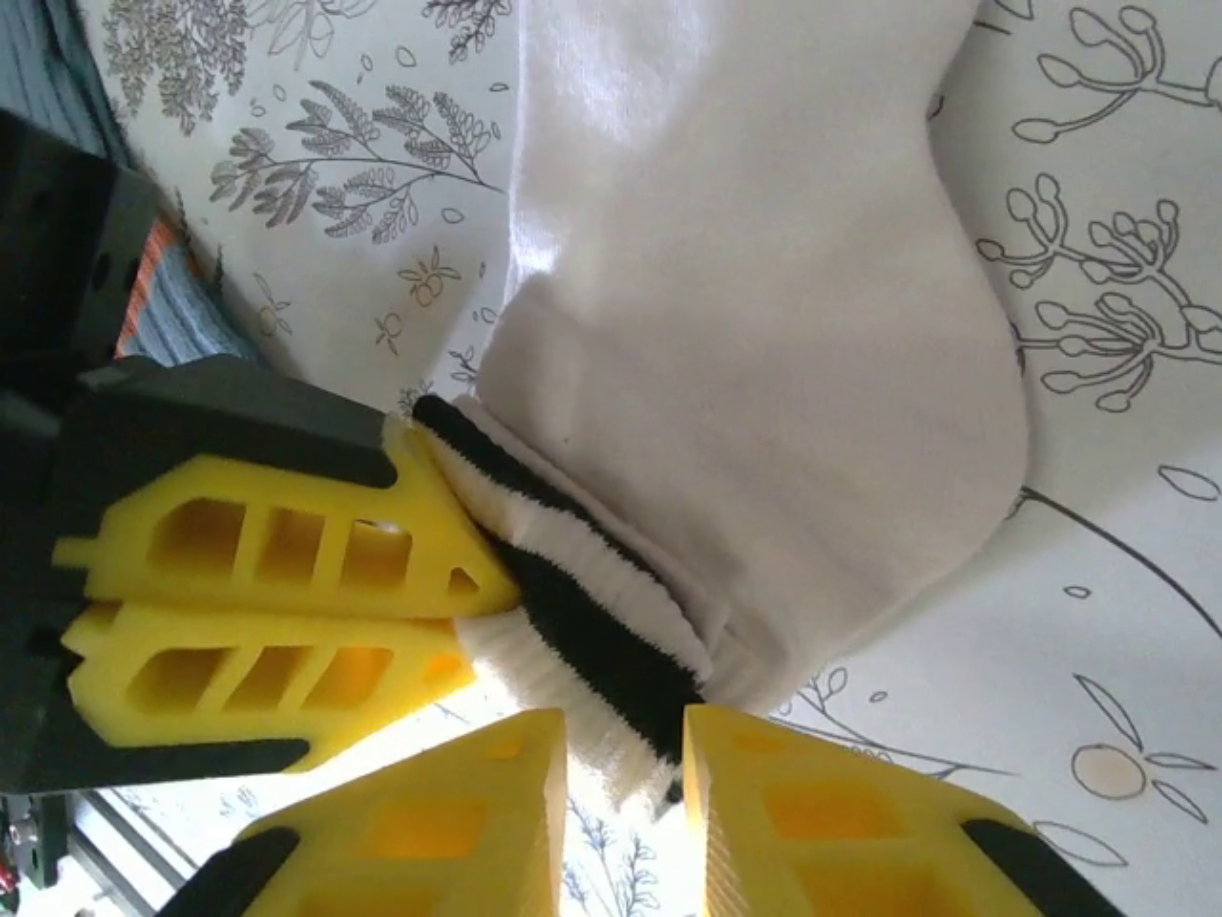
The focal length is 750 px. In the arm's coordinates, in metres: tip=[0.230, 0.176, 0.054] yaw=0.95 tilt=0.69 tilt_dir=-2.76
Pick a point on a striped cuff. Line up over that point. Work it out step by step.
Striped cuff: pixel (600, 644)
Going straight down, the gripper lands at: (746, 657)
Offset right in the image ≈ -0.016 m
Offset up in the image ≈ 0.005 m
Image right, in the arm's axes = (cos(yaw), sin(yaw)) = (cos(0.95), sin(0.95)) = (0.582, 0.813)
Image up, in the arm's axes = (-sin(yaw), cos(yaw)) = (-0.813, 0.582)
Move = offset right · image right + offset up · image up = -0.016 · (0.582, 0.813) + 0.005 · (-0.813, 0.582) = (-0.013, -0.010) m
Goal = tip + move = (0.230, 0.176) + (-0.013, -0.010) = (0.217, 0.166) m
Length of the move = √((-0.013)² + (-0.010)²) = 0.016 m
Lined up before moving (within 0.02 m)? 0.016 < 0.02, so yes
